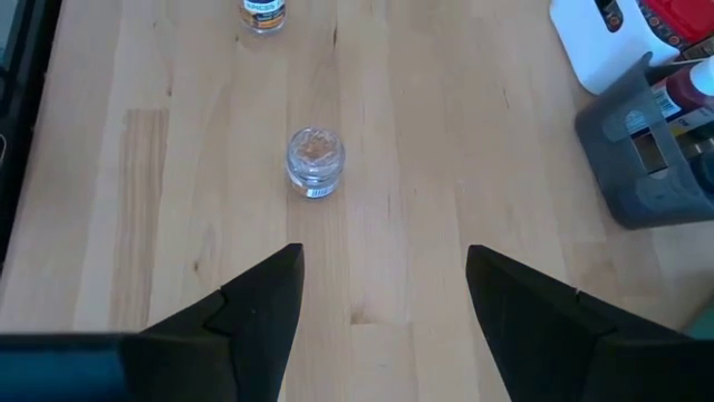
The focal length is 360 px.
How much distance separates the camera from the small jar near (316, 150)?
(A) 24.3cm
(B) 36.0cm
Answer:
(A)
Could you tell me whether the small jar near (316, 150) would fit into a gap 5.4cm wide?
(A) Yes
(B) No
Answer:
(A)
